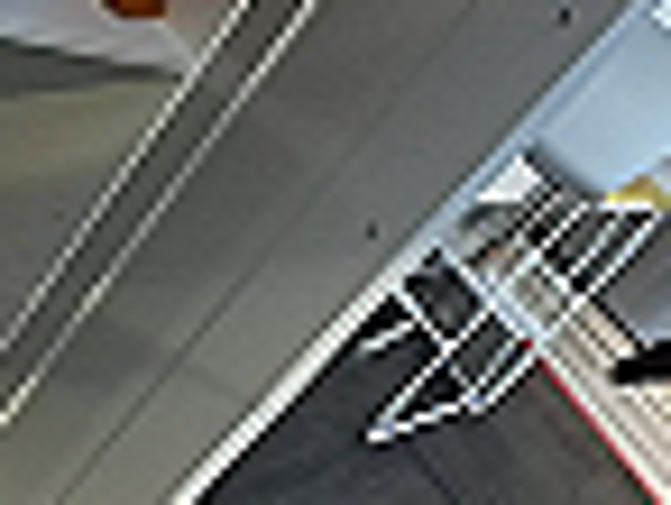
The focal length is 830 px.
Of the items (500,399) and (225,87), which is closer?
(225,87)

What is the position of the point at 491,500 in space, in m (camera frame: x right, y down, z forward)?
(0.403, 0.640, 2.075)

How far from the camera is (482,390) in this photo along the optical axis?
8.111 feet

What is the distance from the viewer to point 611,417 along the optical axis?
2960 mm

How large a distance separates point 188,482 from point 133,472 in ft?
0.251

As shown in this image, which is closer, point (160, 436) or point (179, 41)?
point (160, 436)

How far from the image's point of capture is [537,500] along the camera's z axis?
2.208m

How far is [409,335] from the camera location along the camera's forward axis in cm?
244.7

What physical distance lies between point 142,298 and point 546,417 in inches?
83.20

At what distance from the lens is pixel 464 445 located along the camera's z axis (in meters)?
2.199

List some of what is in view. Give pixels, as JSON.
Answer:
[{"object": "door", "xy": [344, 169]}, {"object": "wire rack", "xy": [510, 289]}]

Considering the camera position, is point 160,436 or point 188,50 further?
point 188,50

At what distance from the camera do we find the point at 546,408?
8.810 feet

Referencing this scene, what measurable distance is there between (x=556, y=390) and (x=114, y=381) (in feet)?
7.734

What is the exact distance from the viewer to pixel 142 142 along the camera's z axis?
85.1cm

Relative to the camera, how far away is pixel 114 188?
2.849 feet

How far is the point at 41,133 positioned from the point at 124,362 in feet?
1.074

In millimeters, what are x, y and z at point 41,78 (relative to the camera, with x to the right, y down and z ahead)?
(-311, -186, 926)
